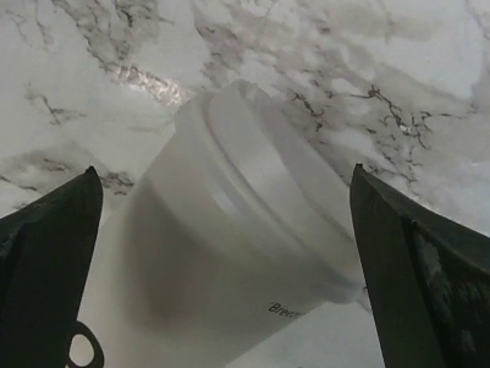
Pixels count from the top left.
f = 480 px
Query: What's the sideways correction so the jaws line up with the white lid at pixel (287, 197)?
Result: 0.7 in right
